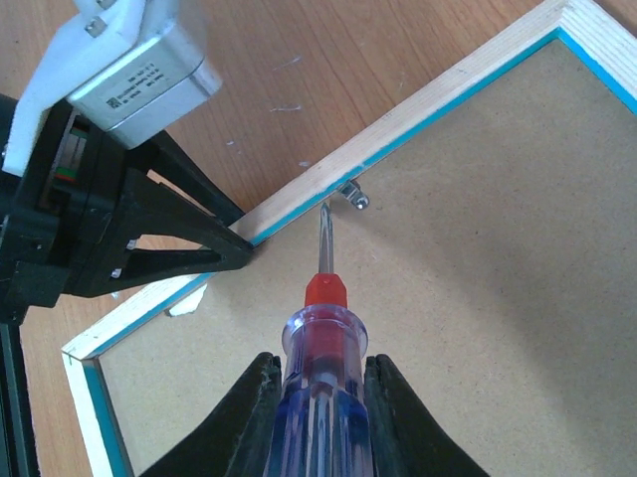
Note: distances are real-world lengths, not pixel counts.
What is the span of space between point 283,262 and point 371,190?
60mm

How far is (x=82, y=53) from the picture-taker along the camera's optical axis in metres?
0.107

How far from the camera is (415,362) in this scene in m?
0.177

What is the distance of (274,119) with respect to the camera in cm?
23.3

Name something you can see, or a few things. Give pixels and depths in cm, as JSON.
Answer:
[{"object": "screwdriver", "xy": [323, 333], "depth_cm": 9.9}]

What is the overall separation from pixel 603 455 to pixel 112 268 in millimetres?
210

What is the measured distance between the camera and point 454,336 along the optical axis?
17.2 cm

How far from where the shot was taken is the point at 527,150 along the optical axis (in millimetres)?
174

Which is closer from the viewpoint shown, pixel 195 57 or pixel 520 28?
pixel 195 57

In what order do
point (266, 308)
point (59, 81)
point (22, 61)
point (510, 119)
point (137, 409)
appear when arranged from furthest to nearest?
point (22, 61)
point (137, 409)
point (266, 308)
point (510, 119)
point (59, 81)

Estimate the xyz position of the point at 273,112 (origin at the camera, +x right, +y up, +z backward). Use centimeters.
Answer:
(-2.7, 7.5, -23.4)

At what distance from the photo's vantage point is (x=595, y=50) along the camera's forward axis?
0.549 feet

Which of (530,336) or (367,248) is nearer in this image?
(530,336)

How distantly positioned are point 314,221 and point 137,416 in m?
0.158

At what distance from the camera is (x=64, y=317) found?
0.273 metres

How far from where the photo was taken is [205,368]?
0.713 ft

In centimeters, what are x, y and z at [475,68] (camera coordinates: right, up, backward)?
(7.6, 8.1, -18.6)

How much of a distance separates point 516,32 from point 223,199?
163mm
